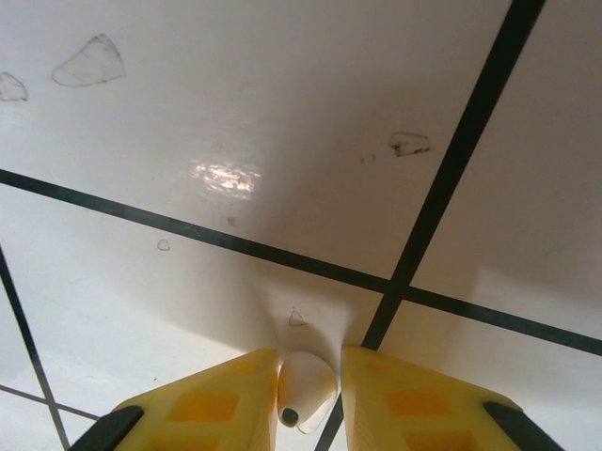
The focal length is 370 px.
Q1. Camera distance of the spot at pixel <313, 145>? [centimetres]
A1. Around 6.4 cm.

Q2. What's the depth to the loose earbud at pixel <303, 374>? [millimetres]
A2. Around 88 mm.

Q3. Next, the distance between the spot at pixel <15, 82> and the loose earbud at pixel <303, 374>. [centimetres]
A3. Around 8.4 cm.

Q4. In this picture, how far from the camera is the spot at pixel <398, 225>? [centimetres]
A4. Around 6.9 cm.

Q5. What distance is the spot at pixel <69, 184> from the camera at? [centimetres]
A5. Around 8.0 cm.

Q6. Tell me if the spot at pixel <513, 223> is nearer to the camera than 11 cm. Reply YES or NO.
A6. YES.

